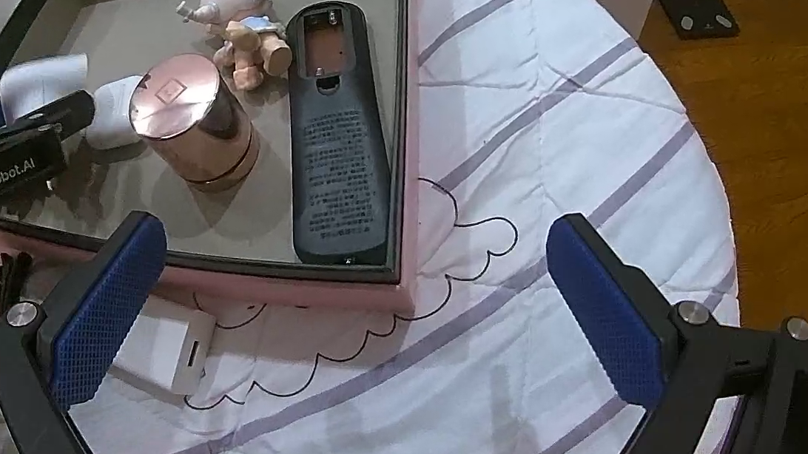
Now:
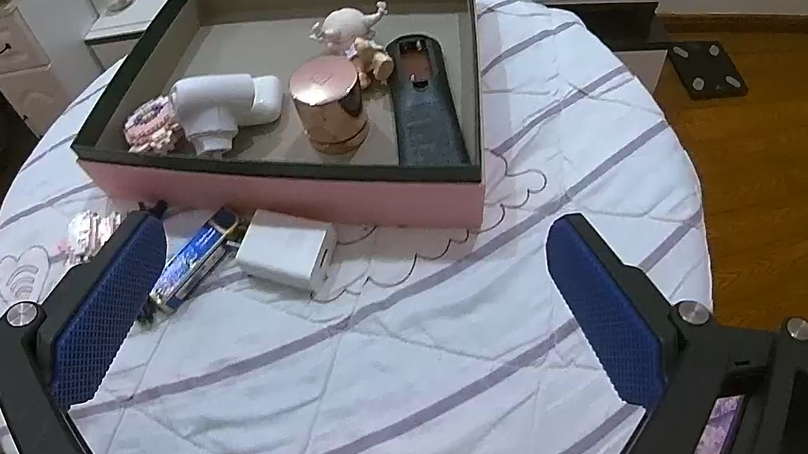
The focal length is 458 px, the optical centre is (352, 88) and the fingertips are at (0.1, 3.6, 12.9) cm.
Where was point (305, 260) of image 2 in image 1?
[163, 363]
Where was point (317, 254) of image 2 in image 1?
[180, 353]
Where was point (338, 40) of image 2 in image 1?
[217, 20]
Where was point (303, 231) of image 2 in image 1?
[157, 321]
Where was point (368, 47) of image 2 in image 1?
[249, 32]
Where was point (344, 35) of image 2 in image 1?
[224, 13]
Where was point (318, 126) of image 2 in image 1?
[178, 158]
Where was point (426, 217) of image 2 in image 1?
[329, 303]
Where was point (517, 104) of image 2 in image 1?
[477, 104]
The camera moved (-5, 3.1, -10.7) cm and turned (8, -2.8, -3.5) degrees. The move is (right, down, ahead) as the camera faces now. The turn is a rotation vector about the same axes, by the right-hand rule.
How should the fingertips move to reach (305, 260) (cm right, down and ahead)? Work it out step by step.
In image 1: (163, 363)
Lens distortion: too large to triangulate
Estimated depth ≈ 24.4 cm
Right of the camera ≈ -2.7 cm
Down from the camera ≈ 9.7 cm
From the fingertips = (right, down, depth) - fingertips = (-2.7, 9.7, 24.4) - (0.1, 3.6, 12.9) = (-2.8, 6.1, 11.5) cm
Between the fingers? no
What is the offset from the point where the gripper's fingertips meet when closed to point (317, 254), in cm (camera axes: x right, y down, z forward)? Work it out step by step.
In image 1: (180, 353)
Lens distortion: too large to triangulate
Estimated depth ≈ 24.7 cm
Right of the camera ≈ -2.0 cm
Down from the camera ≈ 9.4 cm
From the fingertips = (right, down, depth) - fingertips = (-2.0, 9.4, 24.7) - (0.1, 3.6, 12.9) = (-2.1, 5.8, 11.8) cm
Between the fingers? no
